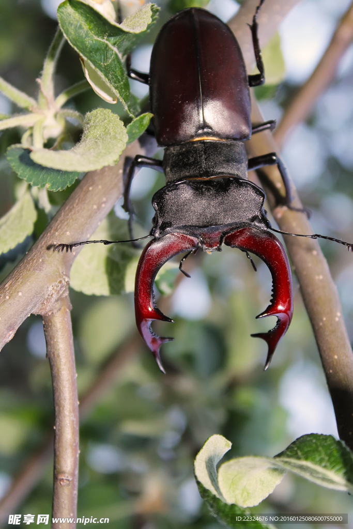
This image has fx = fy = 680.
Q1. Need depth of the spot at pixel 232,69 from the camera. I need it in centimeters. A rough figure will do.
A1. 17 cm

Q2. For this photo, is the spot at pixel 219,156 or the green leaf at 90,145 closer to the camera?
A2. the green leaf at 90,145

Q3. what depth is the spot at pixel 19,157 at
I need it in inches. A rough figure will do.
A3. 6 in

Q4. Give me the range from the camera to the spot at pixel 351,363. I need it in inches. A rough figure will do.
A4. 6 in

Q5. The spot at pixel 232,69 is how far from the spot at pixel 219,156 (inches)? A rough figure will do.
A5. 1 in

